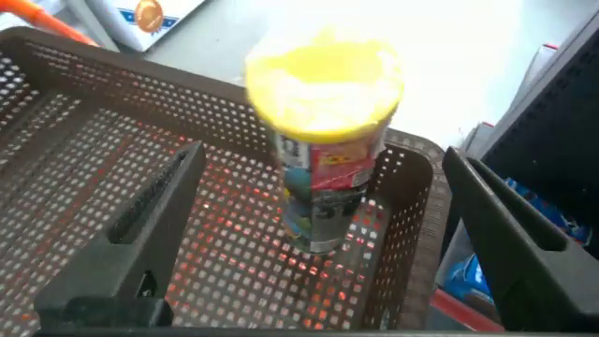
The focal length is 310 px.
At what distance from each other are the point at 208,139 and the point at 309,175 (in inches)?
9.94

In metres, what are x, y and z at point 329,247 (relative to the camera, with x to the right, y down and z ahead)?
(0.029, 0.069, 0.283)

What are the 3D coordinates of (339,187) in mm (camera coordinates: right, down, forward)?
(22, 8, 167)

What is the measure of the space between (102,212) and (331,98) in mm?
325

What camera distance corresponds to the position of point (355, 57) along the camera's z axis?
0.140m

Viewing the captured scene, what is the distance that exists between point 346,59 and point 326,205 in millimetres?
86

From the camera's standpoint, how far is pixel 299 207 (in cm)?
19.6

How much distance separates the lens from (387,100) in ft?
0.424

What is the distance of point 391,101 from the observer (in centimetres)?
12.9

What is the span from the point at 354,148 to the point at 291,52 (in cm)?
5.3

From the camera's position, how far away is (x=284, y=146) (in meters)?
0.141

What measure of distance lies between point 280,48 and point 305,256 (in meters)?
0.221

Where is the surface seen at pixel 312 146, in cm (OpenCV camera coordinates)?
(0.6, -1.1, 13.3)

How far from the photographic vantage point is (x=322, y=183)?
161mm

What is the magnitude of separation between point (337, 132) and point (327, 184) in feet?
0.143

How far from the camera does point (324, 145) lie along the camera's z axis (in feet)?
0.432

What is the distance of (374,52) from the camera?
0.140 metres

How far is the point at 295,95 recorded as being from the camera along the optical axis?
132 millimetres
